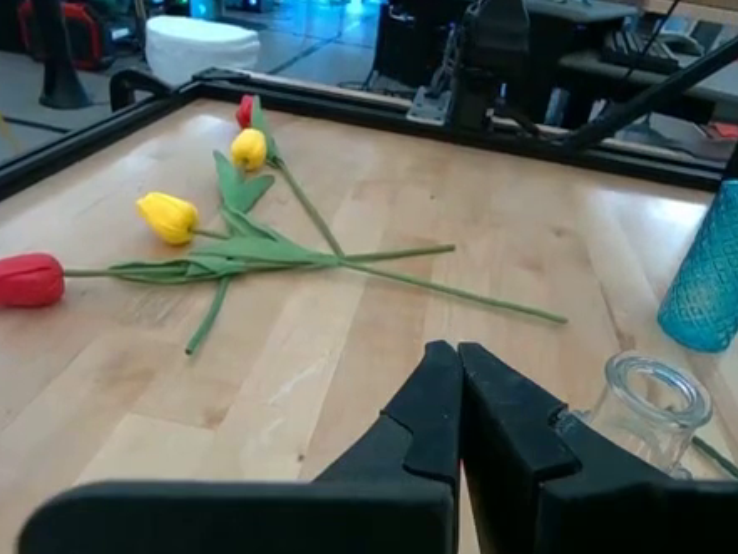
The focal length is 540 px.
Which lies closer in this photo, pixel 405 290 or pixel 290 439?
pixel 290 439

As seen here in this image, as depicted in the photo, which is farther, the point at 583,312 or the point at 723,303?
the point at 583,312

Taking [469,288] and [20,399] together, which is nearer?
[20,399]

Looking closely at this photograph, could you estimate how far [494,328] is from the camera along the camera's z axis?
1.235 ft

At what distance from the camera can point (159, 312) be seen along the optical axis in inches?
13.91

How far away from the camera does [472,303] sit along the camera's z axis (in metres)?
0.401

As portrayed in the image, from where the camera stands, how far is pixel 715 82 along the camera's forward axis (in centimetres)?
95.7

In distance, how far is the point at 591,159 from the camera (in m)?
0.698

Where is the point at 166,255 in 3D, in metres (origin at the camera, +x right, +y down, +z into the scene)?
(-0.148, -0.016, 0.408)

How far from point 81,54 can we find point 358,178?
3.897 m

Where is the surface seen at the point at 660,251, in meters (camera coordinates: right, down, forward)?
(0.288, -0.025, 0.515)

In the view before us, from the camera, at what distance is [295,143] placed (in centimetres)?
64.8

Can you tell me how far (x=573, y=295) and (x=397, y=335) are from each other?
6.36 inches

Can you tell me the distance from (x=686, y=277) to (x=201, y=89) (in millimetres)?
636

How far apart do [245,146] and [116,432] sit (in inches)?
13.49

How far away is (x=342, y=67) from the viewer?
168.08 inches

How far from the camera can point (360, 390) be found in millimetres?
312

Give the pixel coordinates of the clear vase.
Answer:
[651, 402]
